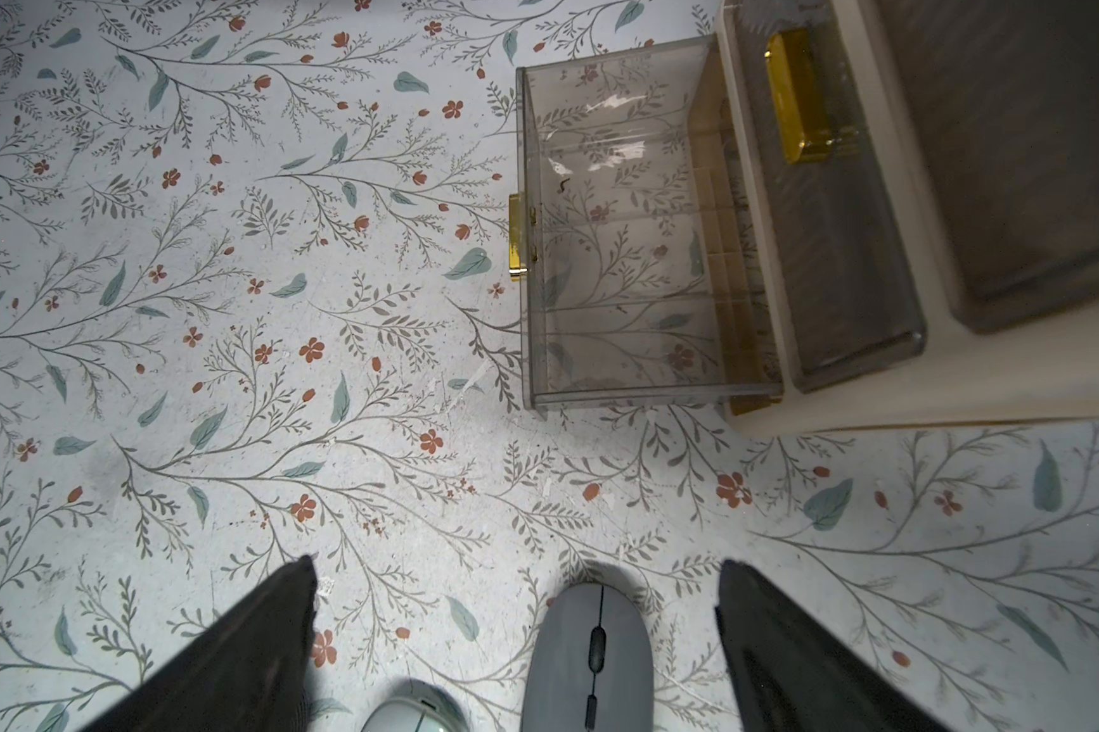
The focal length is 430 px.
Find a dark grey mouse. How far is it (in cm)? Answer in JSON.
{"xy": [591, 664], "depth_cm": 20.6}
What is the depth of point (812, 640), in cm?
7.3
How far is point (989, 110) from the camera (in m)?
0.093
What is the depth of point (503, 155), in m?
0.317
